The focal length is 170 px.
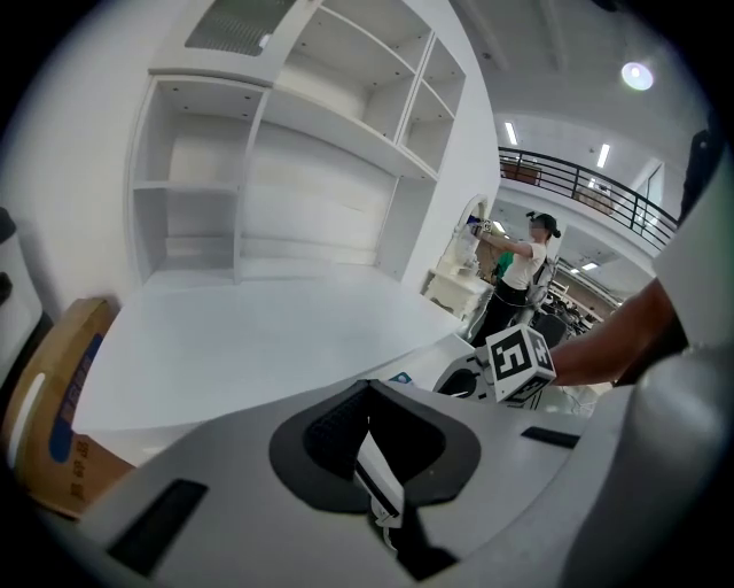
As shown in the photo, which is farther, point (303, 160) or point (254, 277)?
point (303, 160)

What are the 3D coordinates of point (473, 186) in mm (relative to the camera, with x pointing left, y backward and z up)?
(-967, -1270, 986)

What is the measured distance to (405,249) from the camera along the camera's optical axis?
2.717ft

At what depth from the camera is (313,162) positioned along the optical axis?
55.7 centimetres

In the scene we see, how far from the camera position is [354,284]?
653 millimetres

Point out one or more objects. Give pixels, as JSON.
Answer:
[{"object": "person", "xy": [522, 257]}]

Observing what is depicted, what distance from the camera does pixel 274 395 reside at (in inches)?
8.23

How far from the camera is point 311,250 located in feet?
2.406

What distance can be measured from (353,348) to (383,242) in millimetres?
715

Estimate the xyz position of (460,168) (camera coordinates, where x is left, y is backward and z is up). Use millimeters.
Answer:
(-706, -1030, 953)

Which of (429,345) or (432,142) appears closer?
(429,345)

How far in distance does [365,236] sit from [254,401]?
0.841m

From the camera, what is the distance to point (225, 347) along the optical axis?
0.244 m

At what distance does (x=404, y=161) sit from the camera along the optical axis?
0.561 metres

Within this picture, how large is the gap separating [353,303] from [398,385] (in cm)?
42.3

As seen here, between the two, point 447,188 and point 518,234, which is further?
point 518,234

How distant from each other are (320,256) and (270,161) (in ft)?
1.436

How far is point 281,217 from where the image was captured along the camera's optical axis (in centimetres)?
60.2
